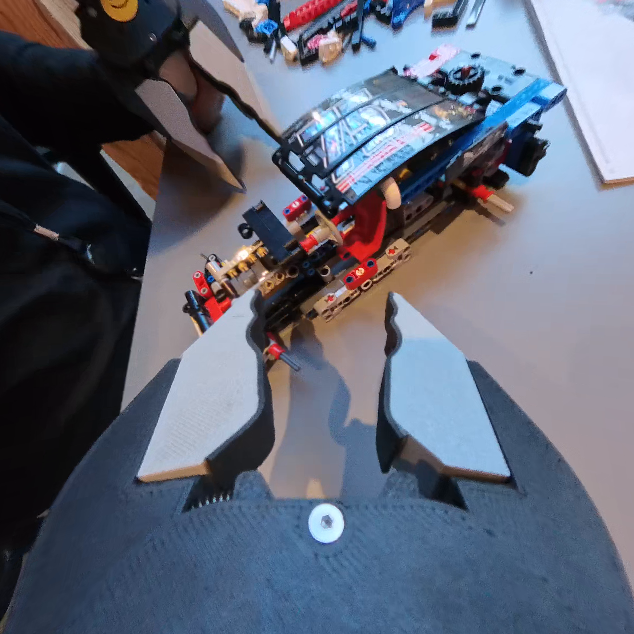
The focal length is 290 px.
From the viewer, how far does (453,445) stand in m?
0.065

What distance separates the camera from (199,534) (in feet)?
0.158

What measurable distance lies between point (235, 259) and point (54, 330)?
0.565ft

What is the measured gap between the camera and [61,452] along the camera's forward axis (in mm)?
253

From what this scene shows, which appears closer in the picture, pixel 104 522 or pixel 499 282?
pixel 104 522

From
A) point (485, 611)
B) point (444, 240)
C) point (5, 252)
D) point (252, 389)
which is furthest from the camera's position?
point (5, 252)

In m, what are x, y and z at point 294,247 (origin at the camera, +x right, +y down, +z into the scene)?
(-0.012, -0.038, 0.164)

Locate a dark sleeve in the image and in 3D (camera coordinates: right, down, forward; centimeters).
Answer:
(44, 236), at (-21.6, -6.4, 24.1)

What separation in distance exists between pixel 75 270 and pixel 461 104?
0.304 meters

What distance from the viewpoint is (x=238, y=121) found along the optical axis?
324mm

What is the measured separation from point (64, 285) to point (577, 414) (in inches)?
13.92

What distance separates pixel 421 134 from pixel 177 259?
22.0 cm

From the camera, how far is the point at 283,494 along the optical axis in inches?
6.39

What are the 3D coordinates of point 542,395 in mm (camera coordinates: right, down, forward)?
(112, 39, 141)

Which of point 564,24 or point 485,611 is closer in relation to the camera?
point 485,611

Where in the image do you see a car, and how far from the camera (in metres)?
(391, 133), 0.143 metres

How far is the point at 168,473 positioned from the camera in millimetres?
61

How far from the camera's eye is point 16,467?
9.15 inches

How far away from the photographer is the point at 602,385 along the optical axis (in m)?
0.135
